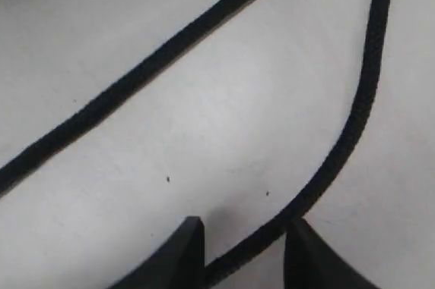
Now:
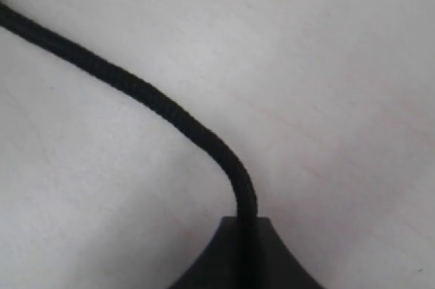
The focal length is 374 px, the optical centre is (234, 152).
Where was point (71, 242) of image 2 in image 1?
[354, 176]
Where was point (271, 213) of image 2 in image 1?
out of view
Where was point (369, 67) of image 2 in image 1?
out of view
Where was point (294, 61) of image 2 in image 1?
out of view
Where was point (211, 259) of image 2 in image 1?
on the gripper
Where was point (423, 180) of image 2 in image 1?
out of view
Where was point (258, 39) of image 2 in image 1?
out of view
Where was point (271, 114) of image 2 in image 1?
out of view
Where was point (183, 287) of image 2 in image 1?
on the gripper
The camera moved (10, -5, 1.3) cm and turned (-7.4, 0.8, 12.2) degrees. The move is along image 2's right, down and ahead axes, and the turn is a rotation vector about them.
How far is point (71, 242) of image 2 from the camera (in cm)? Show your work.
Same point in image 1: (354, 176)
Lens distortion: small
With the camera's turn undone = (354, 176) rotated by (7.4, -0.8, -12.2) degrees = (346, 103)
Parallax in x = 346 − 71 = 275 px
Pixels from centre = 346 − 234 = 112 px
Depth = (focal length × move right − pixels from centre × move ahead) ÷ parallax = (374 × 10 − 112 × 1.3) ÷ 275 = (3740 − 145.6) ÷ 275 = 3594.4 ÷ 275 = 13.1 cm
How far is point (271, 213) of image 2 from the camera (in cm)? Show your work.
Same point in image 1: out of view, so can't triangulate
Depth ≈ 13.6 cm
